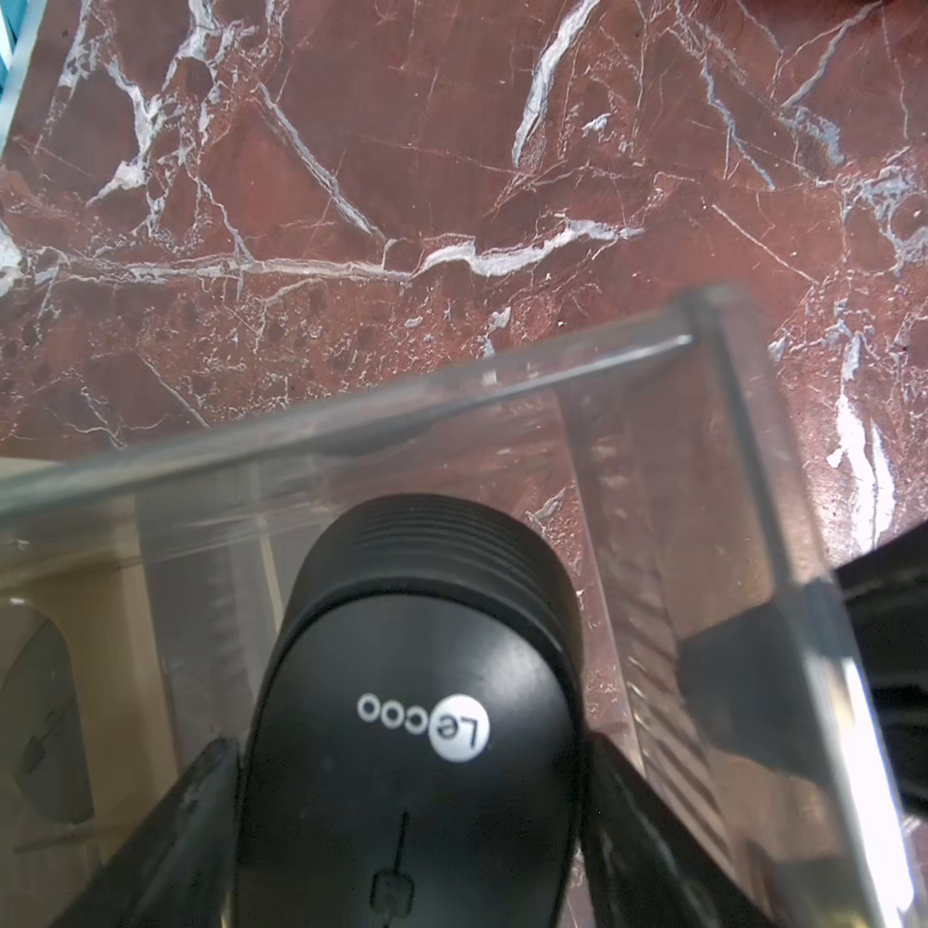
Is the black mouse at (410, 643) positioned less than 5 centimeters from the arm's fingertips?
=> Yes
